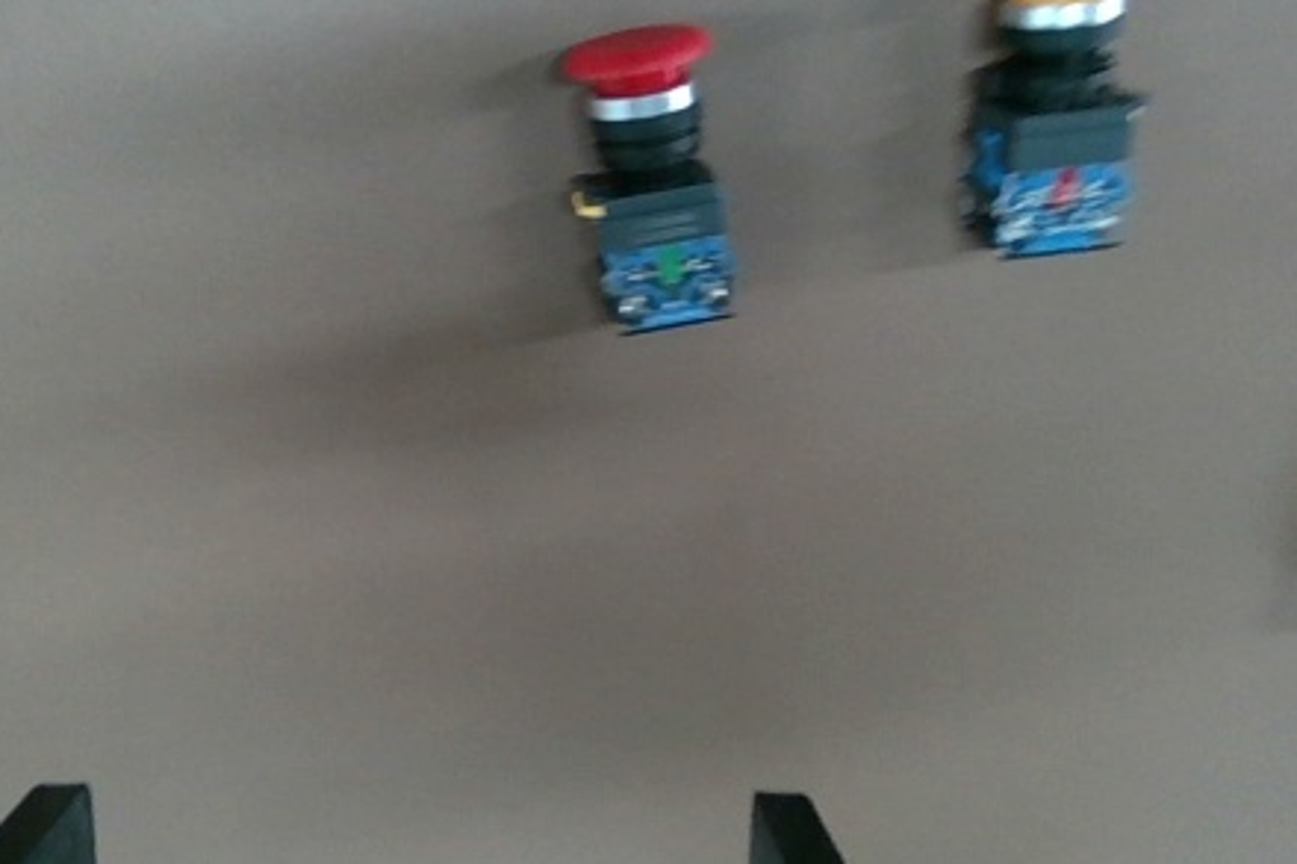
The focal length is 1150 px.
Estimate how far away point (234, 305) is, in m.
0.342
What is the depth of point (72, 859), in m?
0.144
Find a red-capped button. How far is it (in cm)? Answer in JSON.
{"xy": [649, 57], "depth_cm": 28.8}
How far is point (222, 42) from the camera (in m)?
0.312
